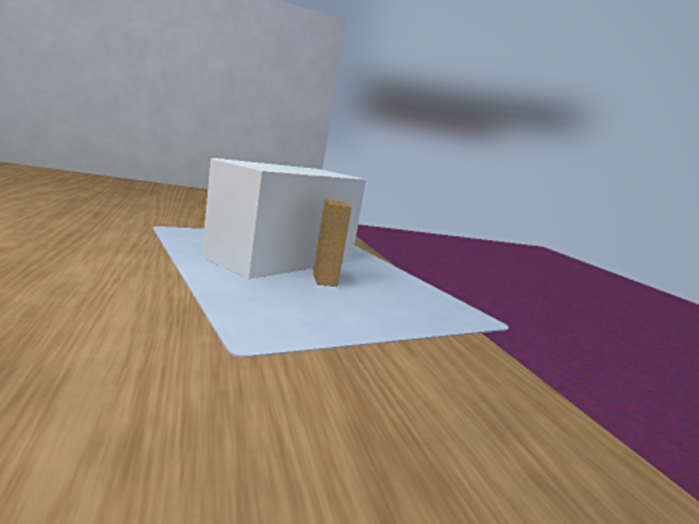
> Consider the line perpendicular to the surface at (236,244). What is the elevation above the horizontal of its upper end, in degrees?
~0 deg
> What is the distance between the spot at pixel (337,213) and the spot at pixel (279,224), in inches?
~3 inches
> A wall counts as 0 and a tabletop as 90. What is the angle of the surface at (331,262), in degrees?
~0 deg
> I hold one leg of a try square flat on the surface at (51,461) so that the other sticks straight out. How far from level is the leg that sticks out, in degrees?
~90 deg
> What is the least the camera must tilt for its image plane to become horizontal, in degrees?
~76 deg
